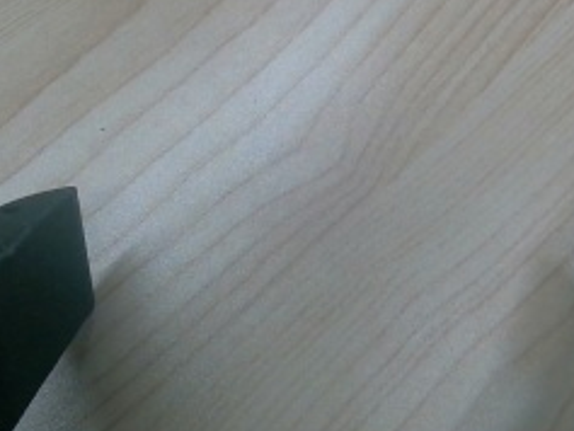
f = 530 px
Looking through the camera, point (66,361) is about 11 cm away.
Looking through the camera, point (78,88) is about 13 cm away.
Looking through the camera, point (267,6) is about 14 cm away.
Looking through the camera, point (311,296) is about 11 cm away.
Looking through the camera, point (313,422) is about 11 cm away.
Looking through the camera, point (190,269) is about 12 cm away.
